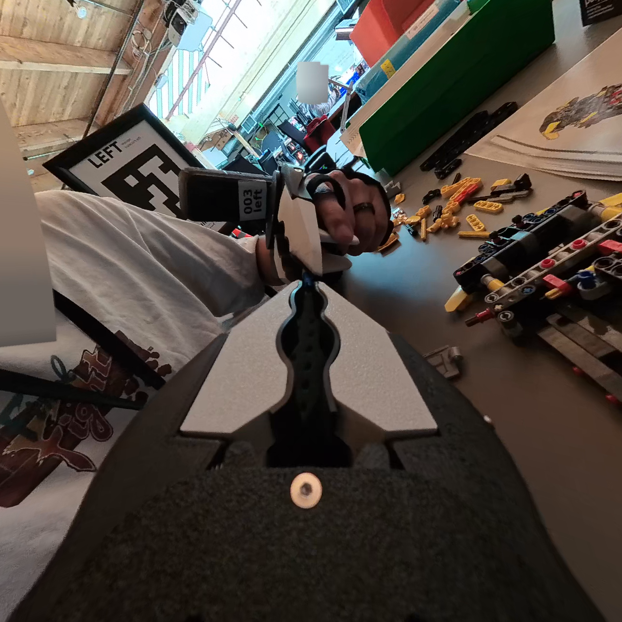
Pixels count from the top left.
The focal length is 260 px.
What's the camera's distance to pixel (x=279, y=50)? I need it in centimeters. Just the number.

473.1

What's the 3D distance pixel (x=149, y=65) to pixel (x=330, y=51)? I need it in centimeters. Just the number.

284.3

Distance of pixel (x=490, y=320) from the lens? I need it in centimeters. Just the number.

17.8

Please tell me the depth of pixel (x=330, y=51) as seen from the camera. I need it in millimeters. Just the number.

4211

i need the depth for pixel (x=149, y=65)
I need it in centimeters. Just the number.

401.4

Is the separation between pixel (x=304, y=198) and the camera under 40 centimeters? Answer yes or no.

Yes

